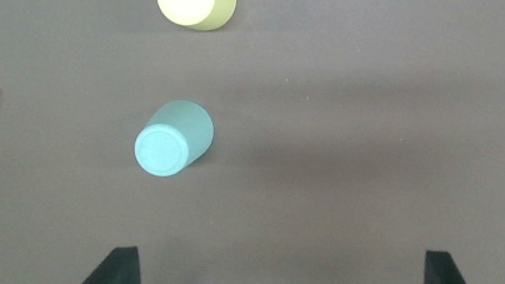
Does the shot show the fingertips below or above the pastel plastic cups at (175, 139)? Below.
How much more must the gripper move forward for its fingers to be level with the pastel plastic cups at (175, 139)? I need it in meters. 0.330 m.
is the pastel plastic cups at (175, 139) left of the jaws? Yep.
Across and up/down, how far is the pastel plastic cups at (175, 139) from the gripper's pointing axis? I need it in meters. Left by 0.133 m, then down by 0.033 m.
